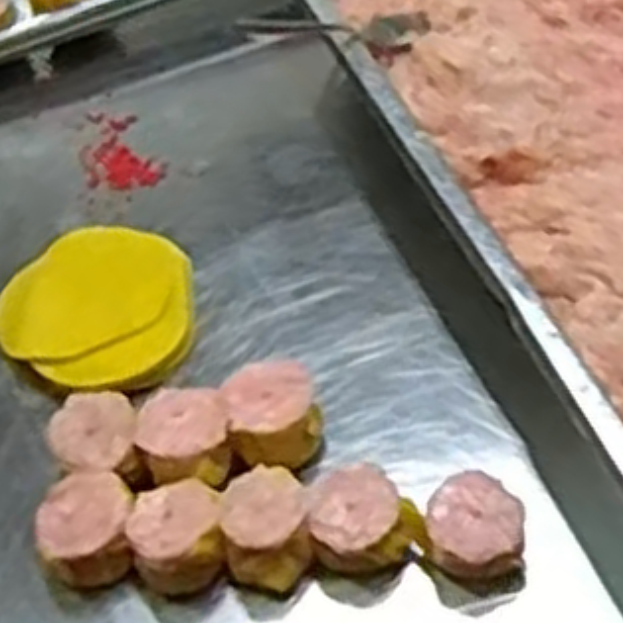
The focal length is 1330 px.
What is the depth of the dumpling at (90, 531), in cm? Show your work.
Edges: (85, 471), (85, 592)
Actual span ≈ 4.8 cm
Span in the image = 592 - 471 = 121 px
Depth = focal length × actual span / span in the image = 1330 × 4.8 / 121 = 52.8 cm
